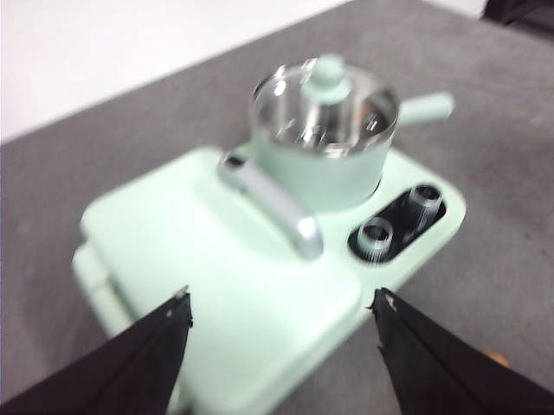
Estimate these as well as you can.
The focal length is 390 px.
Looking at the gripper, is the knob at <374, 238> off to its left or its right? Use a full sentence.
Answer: Compared with the jaws, the knob at <374, 238> is off to the right.
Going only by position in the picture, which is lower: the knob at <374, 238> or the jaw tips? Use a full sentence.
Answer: The jaw tips are lower in the picture.
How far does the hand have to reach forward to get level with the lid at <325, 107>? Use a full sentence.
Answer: The lid at <325, 107> lies ahead of the gripper tips, along the gripper axis, by 0.31 m.
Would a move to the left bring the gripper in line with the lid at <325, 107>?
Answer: nope
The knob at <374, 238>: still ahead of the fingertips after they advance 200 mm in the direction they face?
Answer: yep
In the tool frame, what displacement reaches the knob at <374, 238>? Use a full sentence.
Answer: In the tool frame, the offset from the fingertips to the knob at <374, 238> is 0.09 m right, 0.09 m down and 0.25 m forward.
